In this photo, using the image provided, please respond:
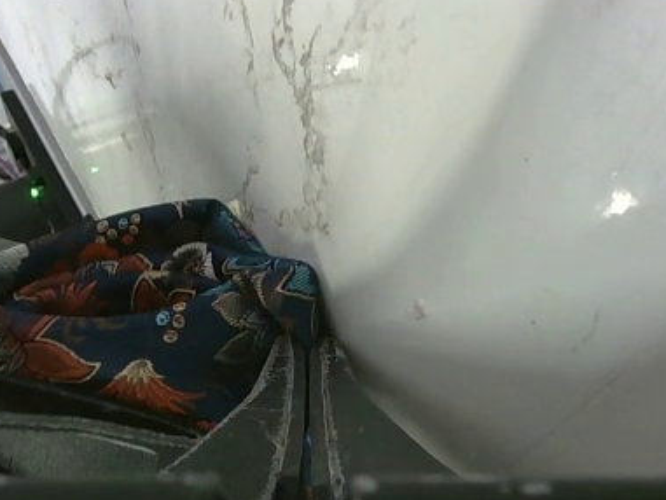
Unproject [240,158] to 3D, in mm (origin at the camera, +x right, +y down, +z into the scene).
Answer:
(-21, -20, 153)

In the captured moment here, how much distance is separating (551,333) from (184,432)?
0.282 ft

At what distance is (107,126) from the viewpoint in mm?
264

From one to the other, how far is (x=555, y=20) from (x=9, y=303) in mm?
144

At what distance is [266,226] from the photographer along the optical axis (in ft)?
0.512

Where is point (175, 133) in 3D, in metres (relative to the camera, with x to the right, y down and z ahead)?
(-0.044, -0.032, 0.189)

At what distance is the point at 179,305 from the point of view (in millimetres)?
153

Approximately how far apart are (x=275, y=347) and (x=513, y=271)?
64mm

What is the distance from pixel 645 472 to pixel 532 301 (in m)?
0.024

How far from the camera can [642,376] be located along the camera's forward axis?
74 mm

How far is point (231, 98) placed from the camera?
0.469ft

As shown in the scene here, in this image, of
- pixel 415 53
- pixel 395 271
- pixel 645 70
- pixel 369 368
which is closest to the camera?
pixel 645 70

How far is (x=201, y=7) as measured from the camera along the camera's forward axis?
0.450ft

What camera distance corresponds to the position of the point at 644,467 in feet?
0.259

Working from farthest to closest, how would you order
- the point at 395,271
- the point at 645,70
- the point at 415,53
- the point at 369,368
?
the point at 369,368 → the point at 395,271 → the point at 415,53 → the point at 645,70

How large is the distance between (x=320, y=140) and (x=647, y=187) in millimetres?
62

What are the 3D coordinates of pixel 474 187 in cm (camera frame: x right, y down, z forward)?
(1.8, -0.8, 8.5)

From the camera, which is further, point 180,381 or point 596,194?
point 180,381

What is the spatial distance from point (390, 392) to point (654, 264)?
0.244 feet

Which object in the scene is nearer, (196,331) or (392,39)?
(392,39)

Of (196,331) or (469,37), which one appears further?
(196,331)

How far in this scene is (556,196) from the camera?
0.074m

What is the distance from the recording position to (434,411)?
4.72 inches
